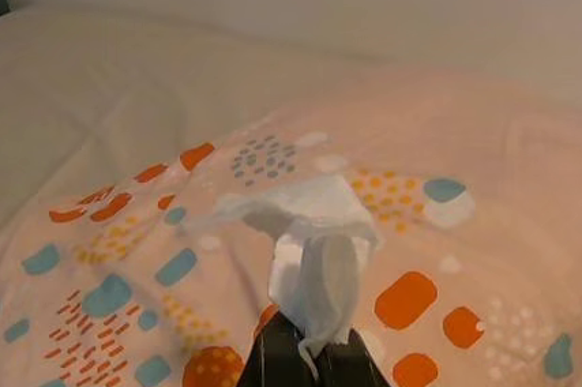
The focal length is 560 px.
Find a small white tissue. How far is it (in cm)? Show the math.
Pixel: (320, 229)
Edge pixels: (268, 281), (370, 214)
Span in the image = √((370 − 268)² + (281 − 214)²) = 122 px
Physical span ≈ 2.1 cm
Depth = focal length × physical span ÷ span in the image = 560 × 2.1 ÷ 122 = 9.6 cm
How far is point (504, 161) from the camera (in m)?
0.370
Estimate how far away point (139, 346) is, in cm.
30.3
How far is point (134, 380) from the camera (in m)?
0.292
